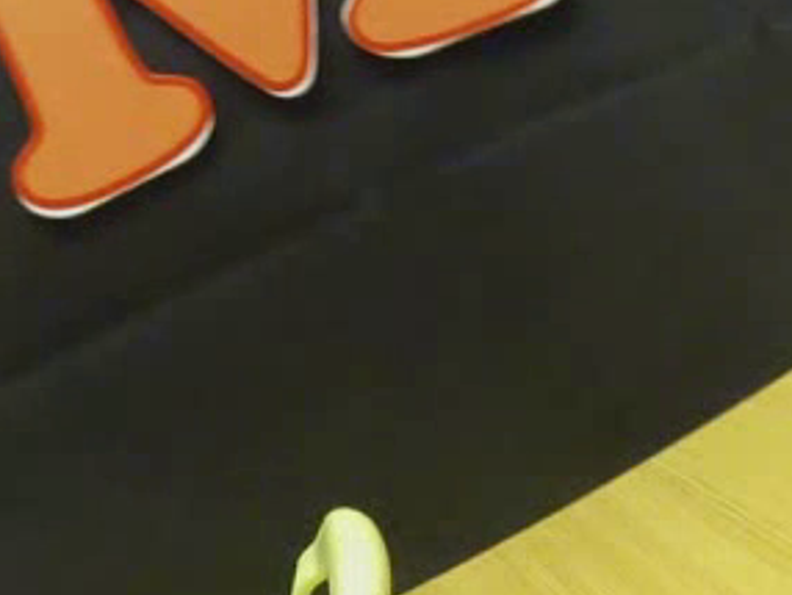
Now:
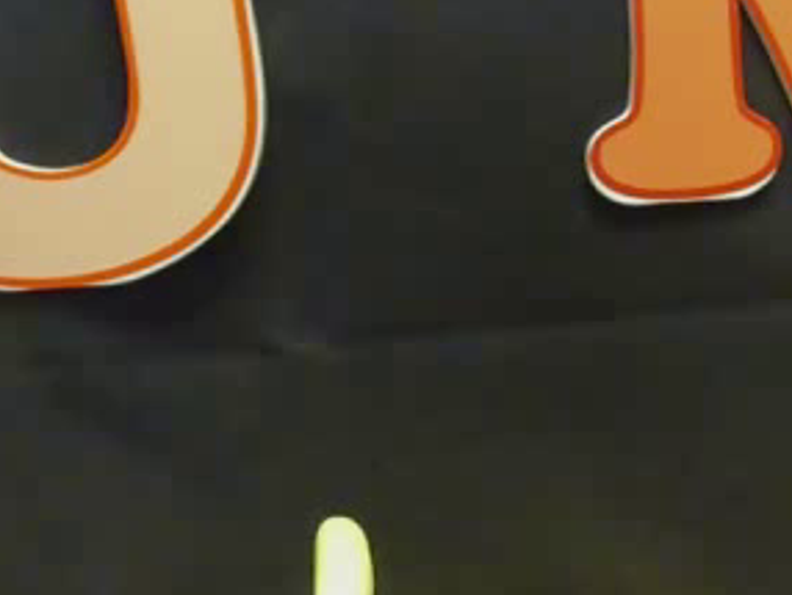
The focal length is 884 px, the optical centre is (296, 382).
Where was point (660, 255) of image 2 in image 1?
[149, 241]
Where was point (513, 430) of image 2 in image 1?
[100, 451]
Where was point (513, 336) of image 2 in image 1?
[47, 371]
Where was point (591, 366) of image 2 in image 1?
[136, 370]
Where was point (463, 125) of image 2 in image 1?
out of view
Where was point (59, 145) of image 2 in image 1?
out of view
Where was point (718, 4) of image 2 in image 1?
out of view
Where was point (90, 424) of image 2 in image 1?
out of view
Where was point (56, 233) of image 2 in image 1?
out of view
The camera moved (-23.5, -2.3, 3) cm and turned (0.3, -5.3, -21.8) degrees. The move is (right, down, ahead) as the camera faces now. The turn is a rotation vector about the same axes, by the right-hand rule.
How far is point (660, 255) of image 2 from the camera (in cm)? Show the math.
Match in image 1: (149, 241)
Lens distortion: too large to triangulate
Depth by eye: about 52.2 cm
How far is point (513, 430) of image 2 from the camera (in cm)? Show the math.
Match in image 1: (100, 451)
Lens distortion: too large to triangulate
Depth by eye: about 57.3 cm
